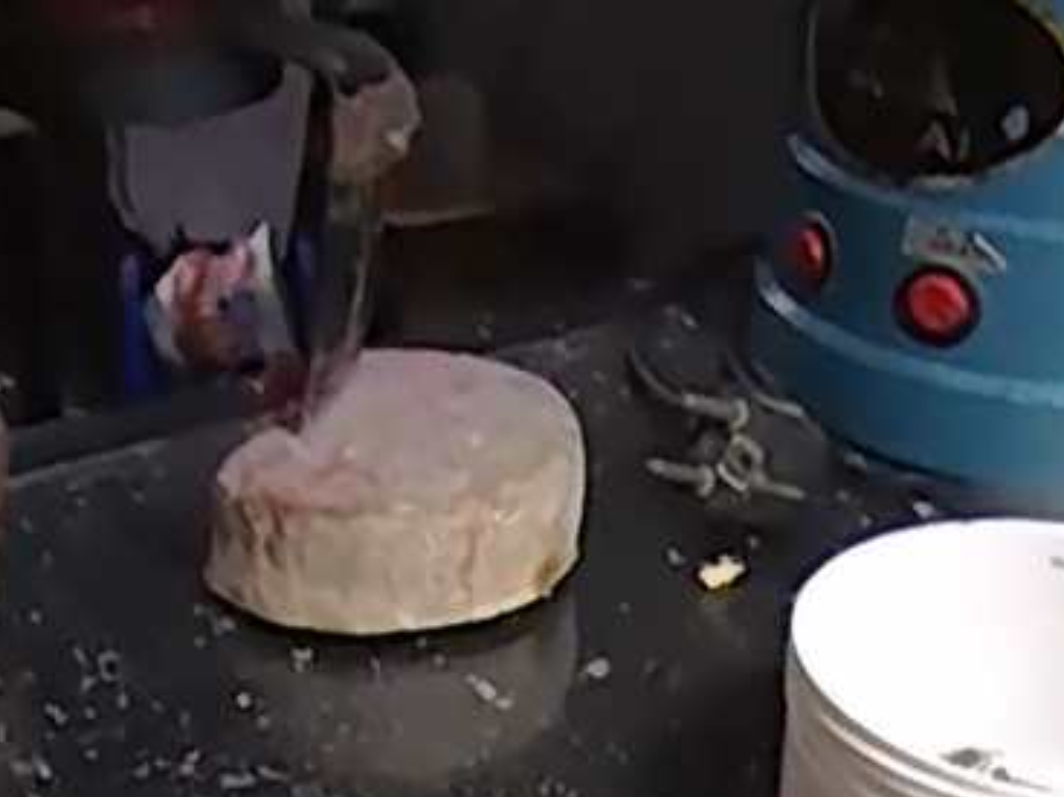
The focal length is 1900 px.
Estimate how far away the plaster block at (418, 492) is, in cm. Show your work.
Opposite edges: (213, 492), (585, 492)
True span ≈ 9.4 cm
Apparent span = 585 − 213 = 372 px
Distance from the camera = focal length × true span / apparent span = 1900 × 9.4 / 372 = 48.0 cm
